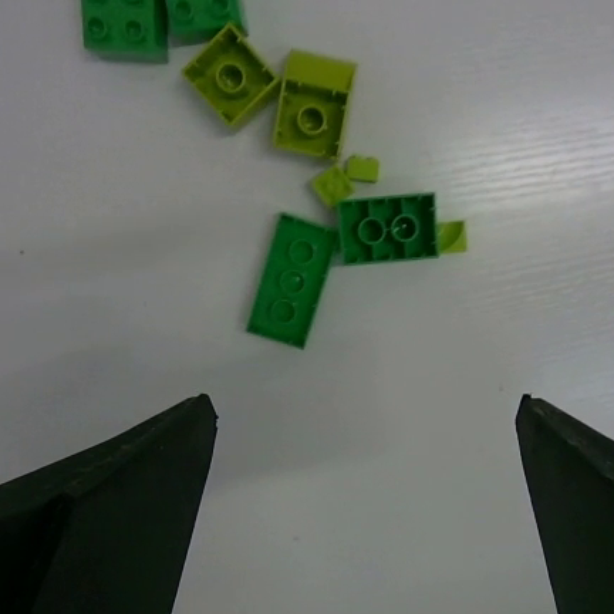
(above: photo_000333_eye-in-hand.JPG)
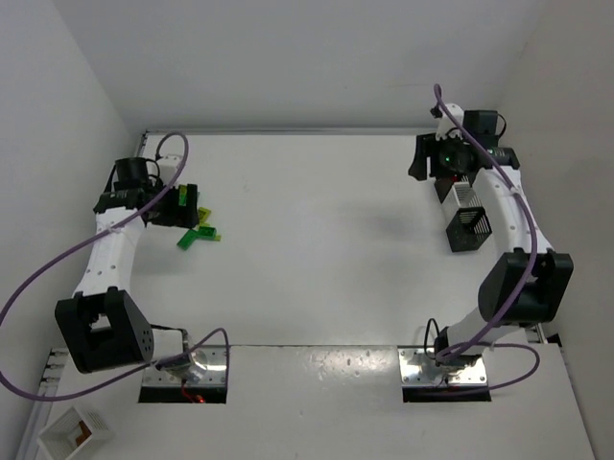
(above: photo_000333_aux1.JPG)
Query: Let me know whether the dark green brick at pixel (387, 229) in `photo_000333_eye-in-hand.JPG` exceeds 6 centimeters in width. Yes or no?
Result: No
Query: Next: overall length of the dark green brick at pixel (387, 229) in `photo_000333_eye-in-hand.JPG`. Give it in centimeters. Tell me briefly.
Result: 4.8 centimeters end to end.
